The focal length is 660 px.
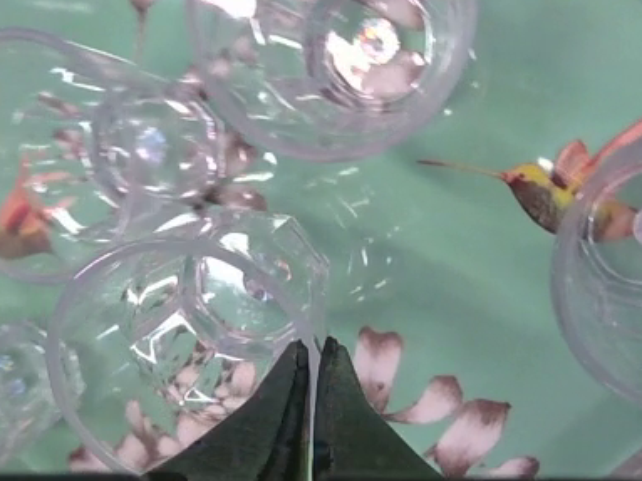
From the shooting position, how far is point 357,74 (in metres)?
0.213

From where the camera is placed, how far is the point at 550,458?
216 millimetres

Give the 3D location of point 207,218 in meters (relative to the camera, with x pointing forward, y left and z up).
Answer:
(0.234, 0.040, 0.007)

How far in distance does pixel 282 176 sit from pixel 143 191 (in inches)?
2.04

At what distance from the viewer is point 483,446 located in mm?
223

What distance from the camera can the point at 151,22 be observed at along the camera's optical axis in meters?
0.229

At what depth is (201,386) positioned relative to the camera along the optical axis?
0.817ft

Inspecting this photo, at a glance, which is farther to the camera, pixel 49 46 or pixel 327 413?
pixel 49 46

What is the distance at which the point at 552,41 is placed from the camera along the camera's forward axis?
19.5cm

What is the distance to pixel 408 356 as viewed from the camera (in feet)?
0.738

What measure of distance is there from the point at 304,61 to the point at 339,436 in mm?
154

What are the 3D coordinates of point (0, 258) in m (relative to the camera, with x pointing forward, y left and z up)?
(0.265, 0.127, -0.008)

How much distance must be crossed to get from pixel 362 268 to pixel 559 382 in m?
0.075

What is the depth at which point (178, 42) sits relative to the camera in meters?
0.227

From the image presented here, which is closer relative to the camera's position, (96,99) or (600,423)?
(600,423)

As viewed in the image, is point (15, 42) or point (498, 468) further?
point (15, 42)

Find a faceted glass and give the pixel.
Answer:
(185, 332)

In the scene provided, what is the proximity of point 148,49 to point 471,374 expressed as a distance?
6.16 inches
